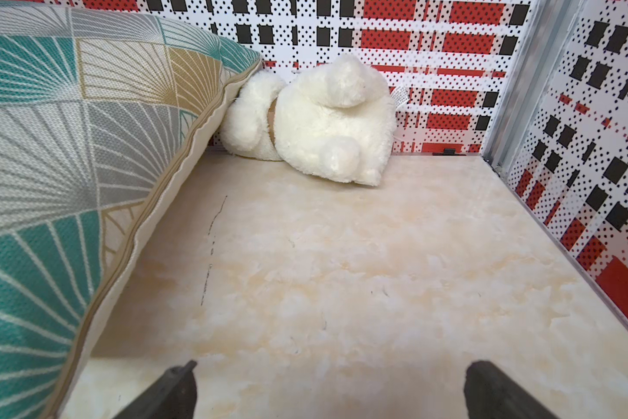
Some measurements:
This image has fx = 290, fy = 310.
How far back from the lens is the patterned pillow near <68, 106>?
approximately 173 mm
Figure out the length of the white plush toy near <322, 122>.
approximately 199 mm
